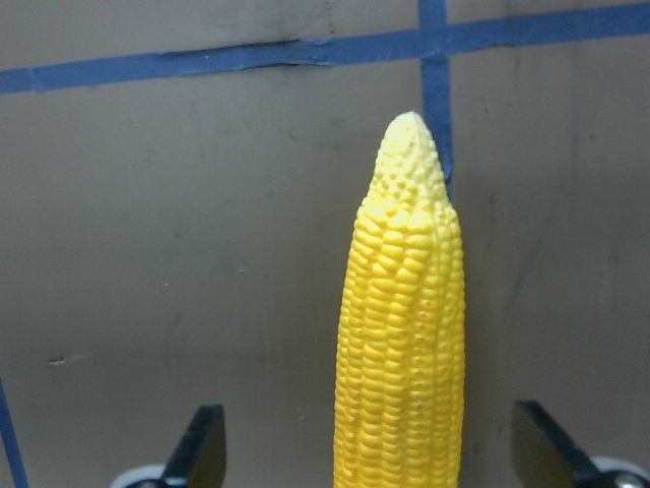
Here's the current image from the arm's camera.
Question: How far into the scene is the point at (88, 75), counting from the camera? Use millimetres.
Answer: about 203 millimetres

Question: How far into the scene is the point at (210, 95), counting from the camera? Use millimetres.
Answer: about 194 millimetres

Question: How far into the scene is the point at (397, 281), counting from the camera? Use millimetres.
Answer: about 155 millimetres

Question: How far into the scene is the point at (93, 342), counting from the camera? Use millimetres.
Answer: about 237 millimetres

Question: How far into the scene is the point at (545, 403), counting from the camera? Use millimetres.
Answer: about 198 millimetres

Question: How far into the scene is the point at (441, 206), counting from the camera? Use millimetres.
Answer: about 158 millimetres

